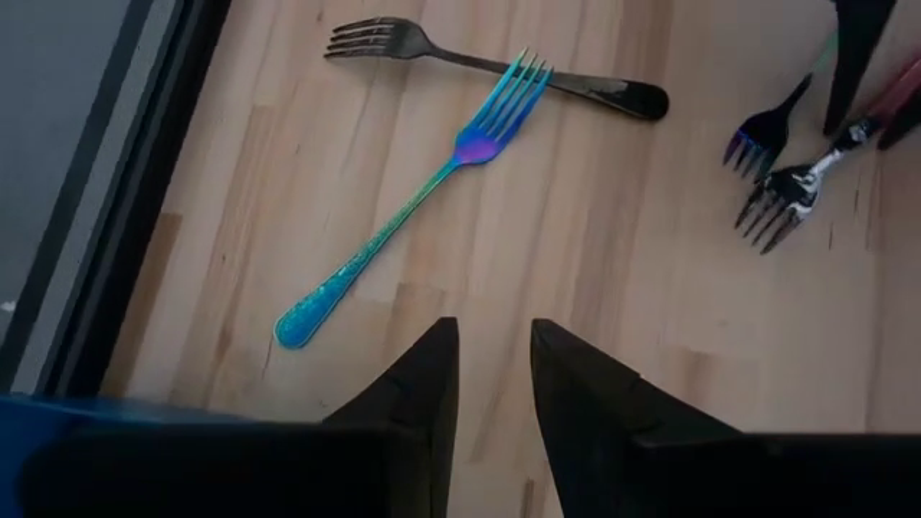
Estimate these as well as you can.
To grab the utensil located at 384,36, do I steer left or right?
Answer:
Left
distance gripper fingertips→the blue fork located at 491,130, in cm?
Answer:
17.7 cm
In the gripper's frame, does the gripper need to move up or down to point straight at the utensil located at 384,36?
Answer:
Up
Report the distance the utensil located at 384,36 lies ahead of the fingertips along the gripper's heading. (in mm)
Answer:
202 mm
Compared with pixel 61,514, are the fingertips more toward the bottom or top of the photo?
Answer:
Top
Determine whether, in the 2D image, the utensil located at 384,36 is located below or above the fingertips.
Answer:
Above
